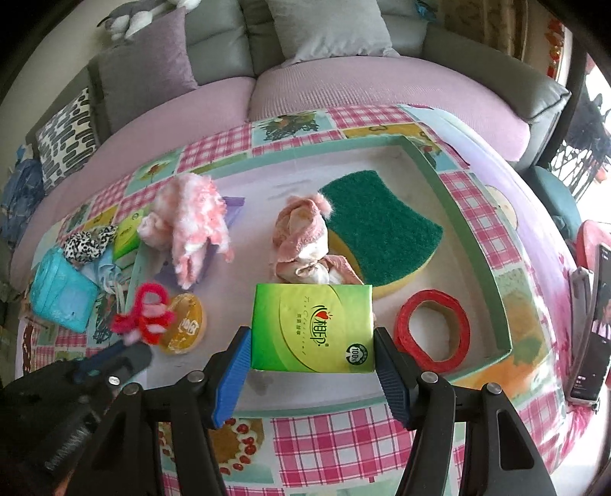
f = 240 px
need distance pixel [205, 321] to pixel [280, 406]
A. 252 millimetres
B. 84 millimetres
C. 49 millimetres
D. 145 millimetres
B.
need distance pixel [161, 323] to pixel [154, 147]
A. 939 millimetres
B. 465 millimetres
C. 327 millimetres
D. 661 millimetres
B.
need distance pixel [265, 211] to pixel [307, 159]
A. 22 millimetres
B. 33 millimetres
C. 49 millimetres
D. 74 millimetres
D.
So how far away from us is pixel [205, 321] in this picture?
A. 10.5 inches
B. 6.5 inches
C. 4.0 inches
B.
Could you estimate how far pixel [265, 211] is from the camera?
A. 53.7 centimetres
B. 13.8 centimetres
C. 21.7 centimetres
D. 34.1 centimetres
C.
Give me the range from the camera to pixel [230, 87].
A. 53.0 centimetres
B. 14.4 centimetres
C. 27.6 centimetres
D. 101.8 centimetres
A.
